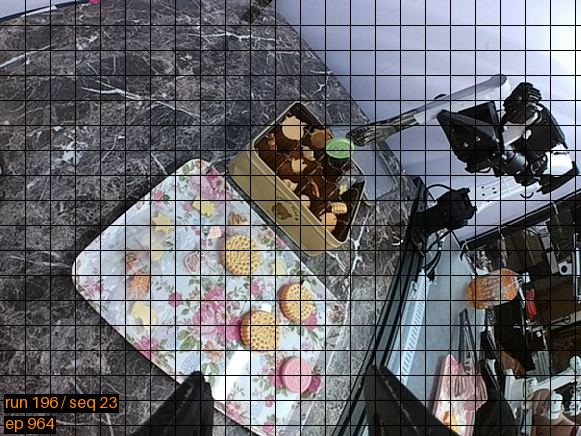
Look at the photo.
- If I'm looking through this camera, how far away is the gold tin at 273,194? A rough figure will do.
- It's roughly 393 millimetres from the lens.
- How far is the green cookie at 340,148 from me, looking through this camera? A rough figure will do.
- The camera is 431 millimetres from the green cookie at 340,148.
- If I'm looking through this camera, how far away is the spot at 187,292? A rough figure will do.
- Close to 298 millimetres.
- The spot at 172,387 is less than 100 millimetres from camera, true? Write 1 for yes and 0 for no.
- 0
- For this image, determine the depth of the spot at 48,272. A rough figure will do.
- The camera is 217 millimetres from the spot at 48,272.
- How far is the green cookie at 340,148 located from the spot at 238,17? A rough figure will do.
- They're about 418 millimetres apart.
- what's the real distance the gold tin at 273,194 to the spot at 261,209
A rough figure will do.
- ~32 millimetres
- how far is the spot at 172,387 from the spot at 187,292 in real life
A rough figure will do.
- Just about 96 millimetres.
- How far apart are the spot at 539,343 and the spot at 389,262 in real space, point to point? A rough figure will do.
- It's about 3821 millimetres.
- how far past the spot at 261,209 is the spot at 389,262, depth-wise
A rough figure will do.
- By about 170 millimetres.
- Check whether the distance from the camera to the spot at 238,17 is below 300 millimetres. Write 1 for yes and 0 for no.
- 0
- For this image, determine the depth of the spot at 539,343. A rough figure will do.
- 2649 millimetres, roughly.
